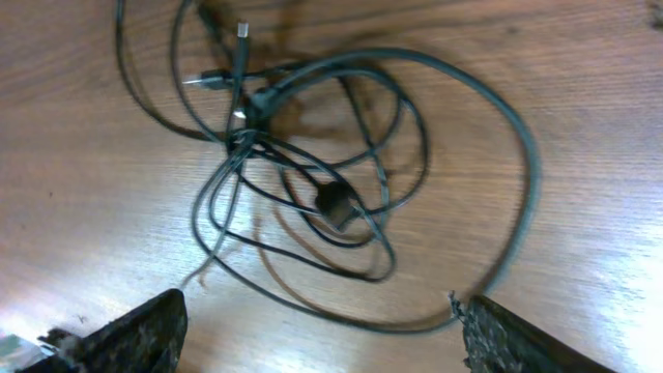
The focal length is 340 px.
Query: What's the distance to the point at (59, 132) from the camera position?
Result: 31.6cm
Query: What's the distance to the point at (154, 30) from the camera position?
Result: 22.3cm
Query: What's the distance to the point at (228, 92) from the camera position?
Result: 21.3cm
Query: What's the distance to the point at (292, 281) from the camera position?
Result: 24.3cm
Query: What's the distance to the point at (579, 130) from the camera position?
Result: 13.9cm
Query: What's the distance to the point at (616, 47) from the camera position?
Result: 12.6cm
